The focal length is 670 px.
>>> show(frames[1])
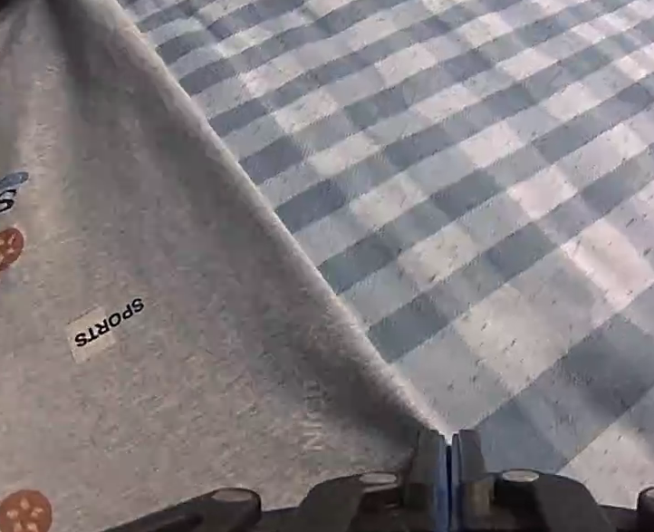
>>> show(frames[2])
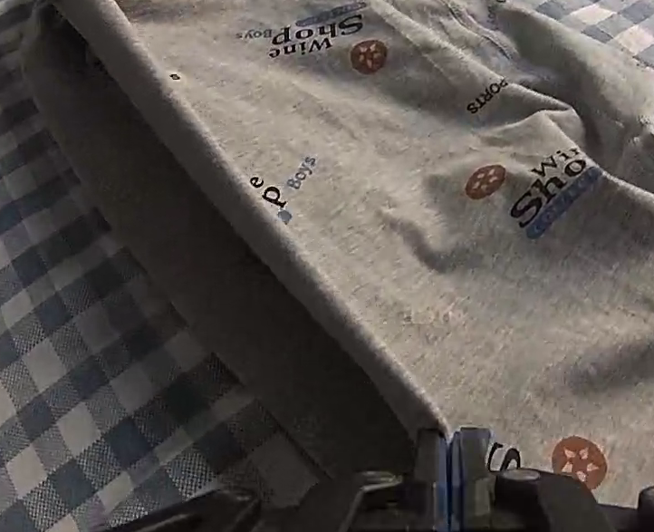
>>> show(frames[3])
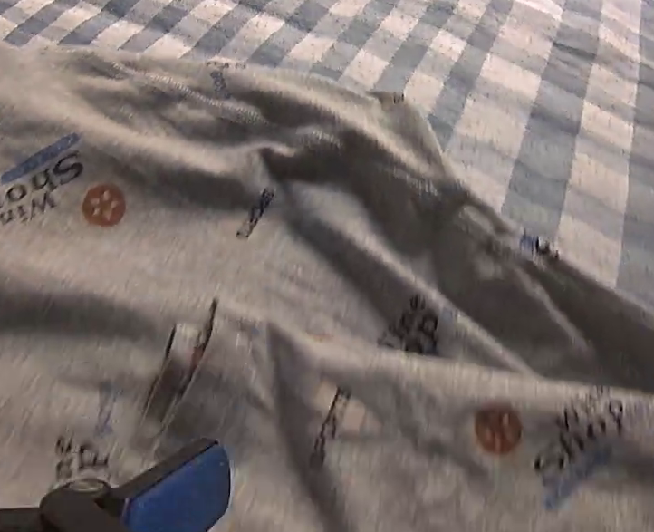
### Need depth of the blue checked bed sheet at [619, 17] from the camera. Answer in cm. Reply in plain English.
It's 43.9 centimetres away.

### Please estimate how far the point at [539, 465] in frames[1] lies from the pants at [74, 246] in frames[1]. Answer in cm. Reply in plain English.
Just about 16.6 centimetres.

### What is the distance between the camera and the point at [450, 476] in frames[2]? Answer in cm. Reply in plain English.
About 11.2 centimetres.

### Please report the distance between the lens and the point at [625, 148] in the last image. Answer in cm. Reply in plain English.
The camera is 34.0 centimetres from the point at [625, 148] in the last image.

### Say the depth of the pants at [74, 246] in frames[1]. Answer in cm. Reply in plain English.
About 21.3 centimetres from the camera.

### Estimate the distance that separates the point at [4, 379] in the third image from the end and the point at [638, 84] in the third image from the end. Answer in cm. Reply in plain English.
I'd say 29.7 centimetres.

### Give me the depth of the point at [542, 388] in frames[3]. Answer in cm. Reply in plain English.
21.3 centimetres from the camera.

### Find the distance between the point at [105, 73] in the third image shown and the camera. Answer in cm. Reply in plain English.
Estimated at 27.3 centimetres.

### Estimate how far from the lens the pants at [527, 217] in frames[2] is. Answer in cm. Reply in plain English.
The pants at [527, 217] in frames[2] sits about 23.7 centimetres away.

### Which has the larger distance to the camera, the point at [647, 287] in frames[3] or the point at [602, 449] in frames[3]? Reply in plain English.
The point at [647, 287] in frames[3] lies farther out.

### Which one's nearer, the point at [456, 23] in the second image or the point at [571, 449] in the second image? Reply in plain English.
The point at [571, 449] in the second image is closer to the camera.

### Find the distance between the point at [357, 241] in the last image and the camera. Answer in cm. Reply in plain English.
The camera is 24.6 centimetres from the point at [357, 241] in the last image.

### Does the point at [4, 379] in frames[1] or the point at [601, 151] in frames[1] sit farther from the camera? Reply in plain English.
The farther one is the point at [601, 151] in frames[1].

